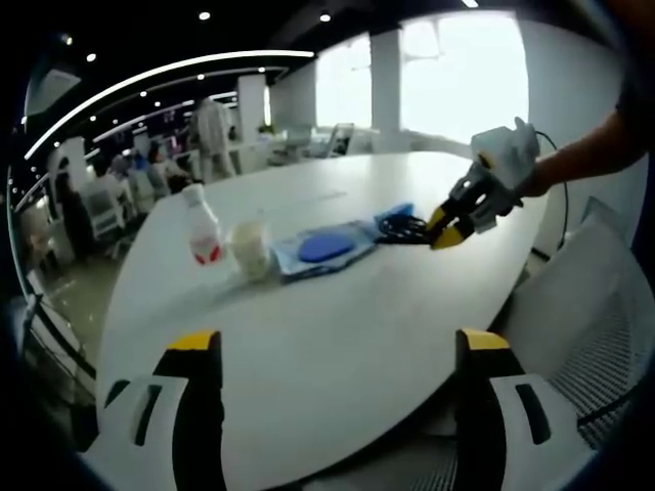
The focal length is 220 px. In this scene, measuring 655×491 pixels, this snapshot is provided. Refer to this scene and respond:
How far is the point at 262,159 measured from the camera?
117.34 inches

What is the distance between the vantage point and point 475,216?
22.8 centimetres

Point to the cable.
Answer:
[400, 231]

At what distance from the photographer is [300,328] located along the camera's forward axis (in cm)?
26.8

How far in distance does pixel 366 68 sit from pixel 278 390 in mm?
3942

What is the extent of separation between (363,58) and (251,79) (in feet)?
10.757

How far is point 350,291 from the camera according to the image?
0.329 meters

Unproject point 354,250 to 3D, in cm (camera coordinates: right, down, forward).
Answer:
(3.5, 1.4, 41.5)

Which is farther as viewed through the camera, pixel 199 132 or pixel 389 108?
pixel 389 108

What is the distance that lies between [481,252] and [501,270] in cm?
7.0

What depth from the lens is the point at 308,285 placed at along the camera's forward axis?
1.117 feet

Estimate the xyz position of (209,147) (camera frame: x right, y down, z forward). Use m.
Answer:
(-1.555, -1.165, 2.148)

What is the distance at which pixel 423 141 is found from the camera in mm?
2452

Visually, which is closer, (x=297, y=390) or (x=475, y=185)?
(x=297, y=390)

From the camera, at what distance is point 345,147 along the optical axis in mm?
2421

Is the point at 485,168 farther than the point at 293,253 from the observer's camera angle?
No

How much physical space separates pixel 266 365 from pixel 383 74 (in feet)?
11.537

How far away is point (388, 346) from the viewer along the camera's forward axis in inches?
9.48
